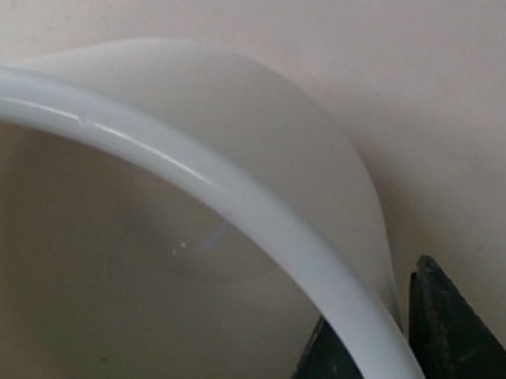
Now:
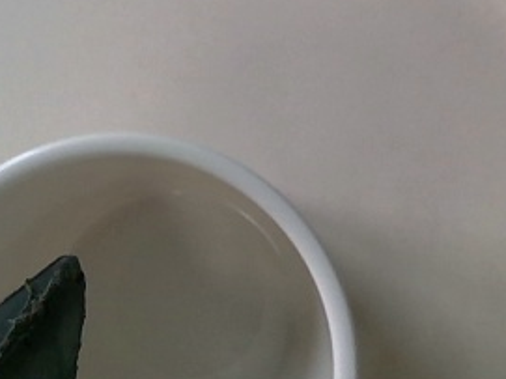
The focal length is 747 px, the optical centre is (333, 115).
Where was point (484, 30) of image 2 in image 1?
out of view
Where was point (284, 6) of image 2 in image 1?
out of view
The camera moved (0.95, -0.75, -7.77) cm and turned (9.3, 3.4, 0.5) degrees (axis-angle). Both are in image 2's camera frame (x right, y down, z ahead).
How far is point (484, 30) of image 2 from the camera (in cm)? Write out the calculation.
Match in image 1: out of view, so can't triangulate
Estimated depth ~ 24.4 cm
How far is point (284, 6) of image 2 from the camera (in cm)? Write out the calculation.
Match in image 1: out of view, so can't triangulate
Estimated depth ~ 24.1 cm
